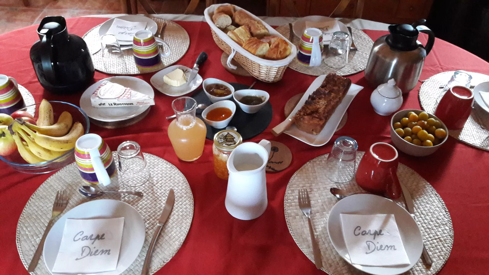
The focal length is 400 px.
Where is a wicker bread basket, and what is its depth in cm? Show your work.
Location: (248, 57)
Opposite edges: (204, 14), (283, 73)
Apparent span = sqrt((283 - 204)**2 + (73 - 14)**2) = 99 px
Physical span ~ 29.2 cm
Distance from the camera = focal length * physical span / apparent span = 400 * 29.2 / 99 = 118.0 cm
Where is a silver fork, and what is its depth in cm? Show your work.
Location: (307, 212)
Opposite edges: (302, 188), (320, 268)
Apparent span = sqrt((320 - 302)**2 + (268 - 188)**2) = 82 px
Physical span ~ 17.9 cm
Distance from the camera = focal length * physical span / apparent span = 400 * 17.9 / 82 = 87.3 cm
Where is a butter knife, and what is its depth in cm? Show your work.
Location: (411, 212)
Opposite edges: (401, 183), (429, 267)
Apparent span = sqrt((429 - 401)**2 + (267 - 183)**2) = 89 px
Physical span ~ 19.4 cm
Distance from the camera = focal length * physical span / apparent span = 400 * 19.4 / 89 = 87.2 cm
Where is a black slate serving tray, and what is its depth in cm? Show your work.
Location: (239, 117)
Opposite edges: (191, 96), (269, 124)
Apparent span = sqrt((269 - 191)**2 + (124 - 96)**2) = 83 px
Physical span ~ 22.5 cm
Distance from the camera = focal length * physical span / apparent span = 400 * 22.5 / 83 = 108.4 cm
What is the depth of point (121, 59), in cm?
128.9
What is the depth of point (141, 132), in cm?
105.9
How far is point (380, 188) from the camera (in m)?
0.89
